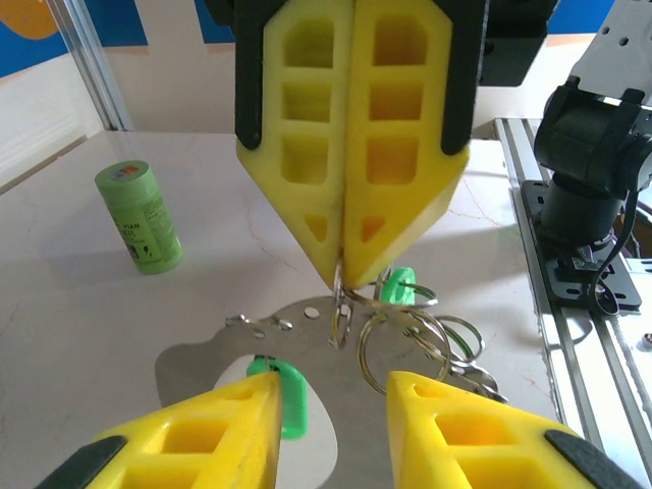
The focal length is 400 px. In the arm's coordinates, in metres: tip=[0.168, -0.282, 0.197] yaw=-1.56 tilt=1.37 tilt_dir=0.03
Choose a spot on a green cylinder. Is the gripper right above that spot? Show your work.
Green cylinder: pixel (127, 185)
Where the gripper would land: (338, 426)
Gap right in the image ≈ -0.187 m
Gap up in the image ≈ 0.259 m
Image right, in the arm's axes = (cos(yaw), sin(yaw)) = (cos(-1.56), sin(-1.56)) = (0.011, -1.000)
Image up, in the arm's axes = (-sin(yaw), cos(yaw)) = (1.000, 0.011)
Move = gap right · image right + gap up · image up = -0.187 · (0.011, -1.000) + 0.259 · (1.000, 0.011) = (0.257, 0.190) m
Goal = tip + move = (0.168, -0.282) + (0.257, 0.190) = (0.425, -0.092) m
Length of the move = √(0.257² + 0.190²) = 0.320 m
Lined up (within 0.02 m)? 0.320 ≥ 0.02, so no
